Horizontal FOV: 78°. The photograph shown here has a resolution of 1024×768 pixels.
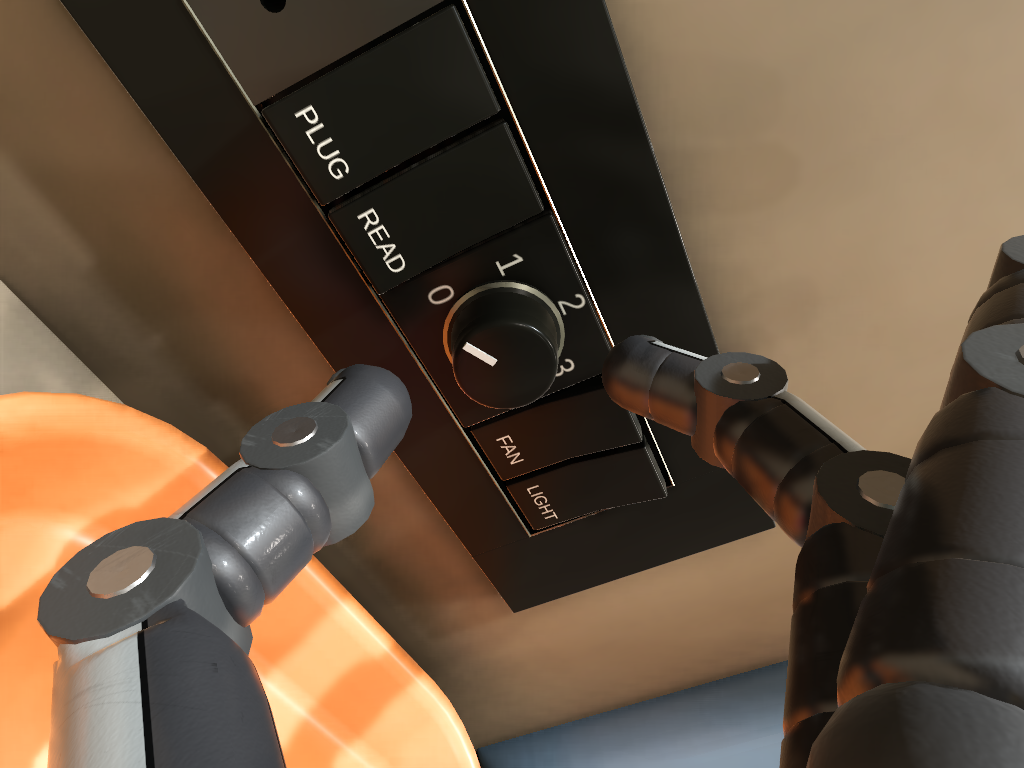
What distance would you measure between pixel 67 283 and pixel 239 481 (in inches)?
3.72

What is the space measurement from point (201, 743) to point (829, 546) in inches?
3.01

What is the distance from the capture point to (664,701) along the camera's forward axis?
26.2 cm

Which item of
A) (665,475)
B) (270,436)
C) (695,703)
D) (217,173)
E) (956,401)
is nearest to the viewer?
(956,401)

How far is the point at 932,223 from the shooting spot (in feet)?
0.509

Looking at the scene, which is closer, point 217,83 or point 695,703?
point 217,83

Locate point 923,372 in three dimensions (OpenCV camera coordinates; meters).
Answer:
(0.117, -0.003, 0.179)

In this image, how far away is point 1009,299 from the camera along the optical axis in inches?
3.23

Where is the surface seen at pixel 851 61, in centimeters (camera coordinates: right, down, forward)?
(7.3, -6.9, 13.4)

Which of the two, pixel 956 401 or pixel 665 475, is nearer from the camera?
pixel 956 401

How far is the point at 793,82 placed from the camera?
0.136 metres

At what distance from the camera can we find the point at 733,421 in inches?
4.19

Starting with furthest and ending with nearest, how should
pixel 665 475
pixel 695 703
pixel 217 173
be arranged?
1. pixel 695 703
2. pixel 665 475
3. pixel 217 173

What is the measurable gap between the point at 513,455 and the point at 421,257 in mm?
64

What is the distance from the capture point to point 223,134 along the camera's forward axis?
0.130 metres

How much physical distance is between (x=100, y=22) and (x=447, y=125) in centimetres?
6.7

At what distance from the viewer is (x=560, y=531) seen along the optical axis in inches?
7.77

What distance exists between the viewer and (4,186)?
0.142 meters

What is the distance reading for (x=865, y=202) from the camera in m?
0.151

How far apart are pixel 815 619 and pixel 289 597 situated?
146mm

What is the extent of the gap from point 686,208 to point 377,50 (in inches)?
3.03

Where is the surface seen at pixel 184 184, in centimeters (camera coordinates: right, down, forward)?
(-7.4, -4.5, 14.3)

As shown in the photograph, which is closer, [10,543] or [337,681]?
[10,543]
